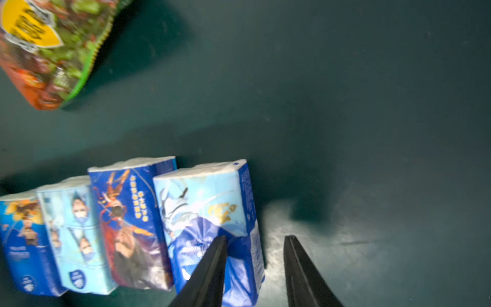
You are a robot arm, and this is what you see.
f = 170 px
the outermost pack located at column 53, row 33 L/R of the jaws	left
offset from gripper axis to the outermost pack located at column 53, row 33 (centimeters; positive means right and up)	-11.7, 10.1
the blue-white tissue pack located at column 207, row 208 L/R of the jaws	left
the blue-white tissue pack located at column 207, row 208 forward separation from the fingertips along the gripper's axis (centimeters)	0.6
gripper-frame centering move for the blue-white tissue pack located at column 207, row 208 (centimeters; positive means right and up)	-2.2, 2.2
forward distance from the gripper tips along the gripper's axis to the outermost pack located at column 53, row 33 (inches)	2.3
